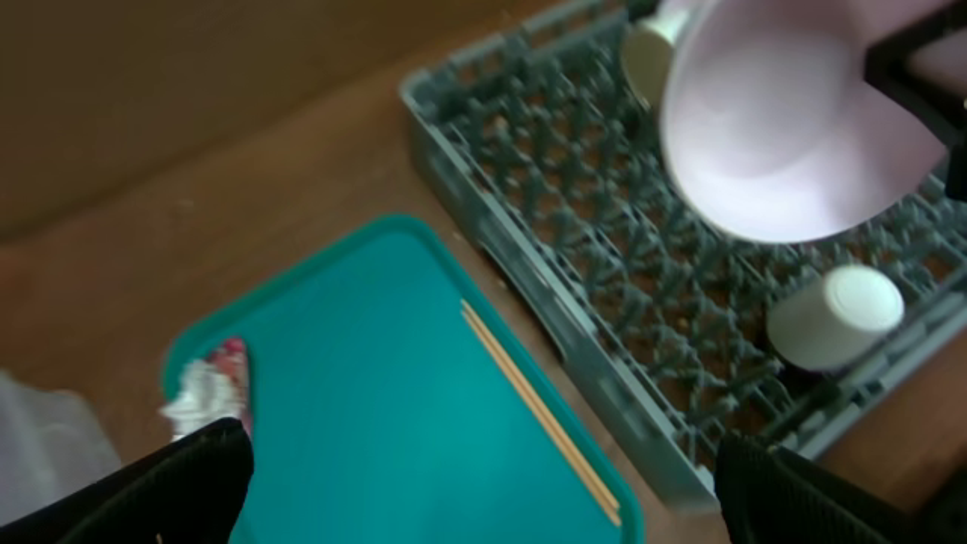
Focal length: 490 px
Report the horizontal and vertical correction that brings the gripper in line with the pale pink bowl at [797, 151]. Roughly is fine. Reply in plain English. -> Slide 182 mm right and 11 mm up.
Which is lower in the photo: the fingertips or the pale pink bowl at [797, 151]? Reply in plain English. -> The fingertips are lower in the photo.
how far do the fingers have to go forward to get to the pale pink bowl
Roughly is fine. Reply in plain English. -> Around 216 mm forward.
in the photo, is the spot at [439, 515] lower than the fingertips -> Yes.
